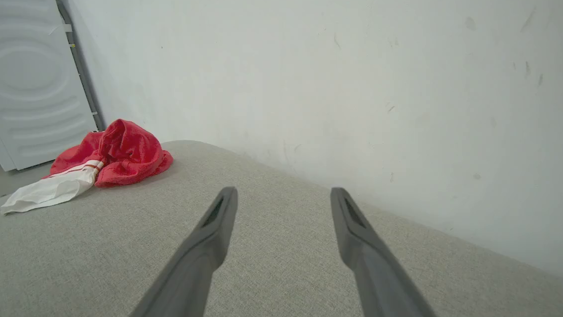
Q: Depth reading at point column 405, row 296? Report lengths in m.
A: 0.059m.
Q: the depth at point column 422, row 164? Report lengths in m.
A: 0.415m.
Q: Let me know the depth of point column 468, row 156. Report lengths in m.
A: 0.367m.
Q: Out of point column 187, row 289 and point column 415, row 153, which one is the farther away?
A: Point column 415, row 153.
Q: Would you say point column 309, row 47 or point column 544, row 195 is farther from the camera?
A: Point column 309, row 47.
